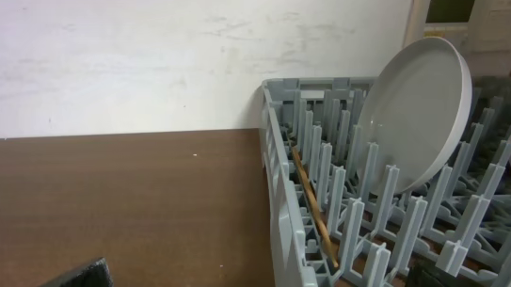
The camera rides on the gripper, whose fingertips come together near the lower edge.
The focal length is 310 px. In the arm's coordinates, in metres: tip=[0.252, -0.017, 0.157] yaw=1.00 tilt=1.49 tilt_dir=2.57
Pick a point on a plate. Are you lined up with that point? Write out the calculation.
Plate: pixel (419, 101)
Spot straight below the gripper: below the picture
Error right in the picture ~ 0.189 m
Error up in the picture ~ 0.278 m
Picture right, in the arm's axes = (cos(yaw), sin(yaw)) = (cos(1.00), sin(1.00)) = (0.540, 0.841)
Picture up, in the arm's axes = (-sin(yaw), cos(yaw)) = (-0.841, 0.540)
Move = error right * picture right + error up * picture up = 0.189 * (0.540, 0.841) + 0.278 * (-0.841, 0.540) = (-0.132, 0.309) m
Target = tip + move = (0.252, -0.017) + (-0.132, 0.309) = (0.120, 0.292) m
Length of the move = sqrt((-0.132)**2 + 0.309**2) = 0.336 m
Lined up (within 0.02 m)? 0.336 >= 0.02, so no
